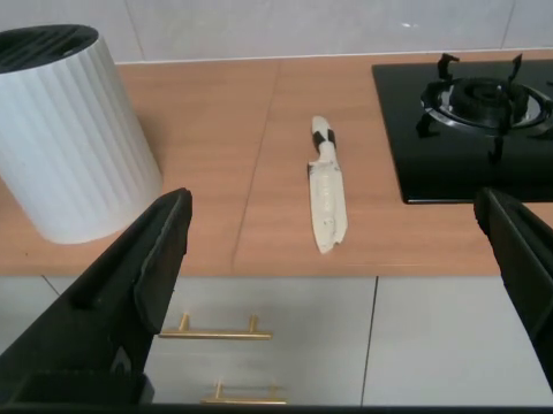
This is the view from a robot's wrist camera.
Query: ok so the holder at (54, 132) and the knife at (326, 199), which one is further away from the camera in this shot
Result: knife
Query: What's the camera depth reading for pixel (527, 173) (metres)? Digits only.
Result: 0.444
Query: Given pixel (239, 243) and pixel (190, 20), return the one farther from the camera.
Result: pixel (190, 20)
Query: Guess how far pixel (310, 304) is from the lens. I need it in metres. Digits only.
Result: 0.424
